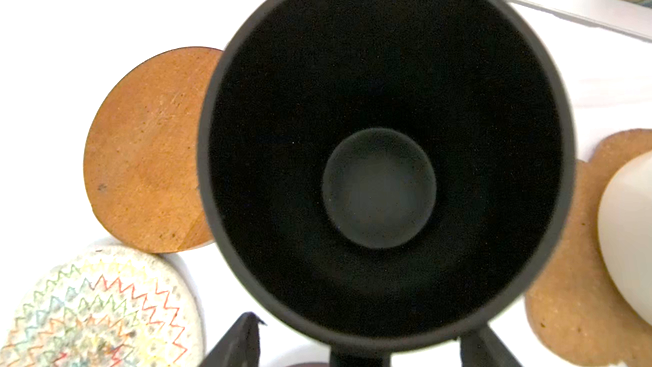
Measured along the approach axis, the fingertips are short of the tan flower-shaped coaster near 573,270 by 2.3 inches.
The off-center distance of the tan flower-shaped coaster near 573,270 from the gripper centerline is 4.1 inches to the right.
